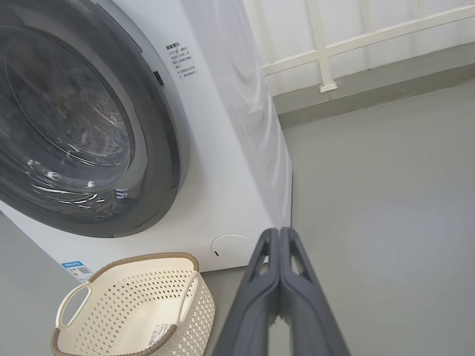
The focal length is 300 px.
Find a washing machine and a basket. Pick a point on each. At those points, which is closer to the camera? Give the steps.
Washing machine: pixel (74, 79), depth ≈ 47.6 cm
Basket: pixel (135, 331), depth ≈ 64.6 cm
Compare the depths: 47.6 < 64.6
Closer: washing machine
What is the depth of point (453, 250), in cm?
55.4
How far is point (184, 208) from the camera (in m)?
0.570
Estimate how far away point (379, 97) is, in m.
1.177
